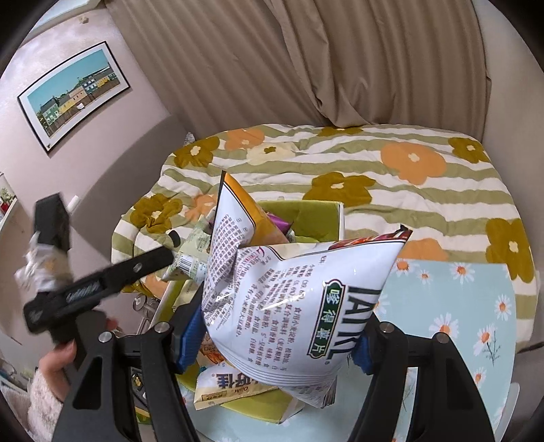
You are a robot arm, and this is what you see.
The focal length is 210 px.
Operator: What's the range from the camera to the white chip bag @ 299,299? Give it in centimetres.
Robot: 7.3
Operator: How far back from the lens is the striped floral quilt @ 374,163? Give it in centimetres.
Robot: 73.5
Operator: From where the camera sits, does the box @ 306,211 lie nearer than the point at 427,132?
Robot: Yes.
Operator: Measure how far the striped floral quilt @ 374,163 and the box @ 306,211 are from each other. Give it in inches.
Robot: 23.4
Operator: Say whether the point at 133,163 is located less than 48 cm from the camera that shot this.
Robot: No.
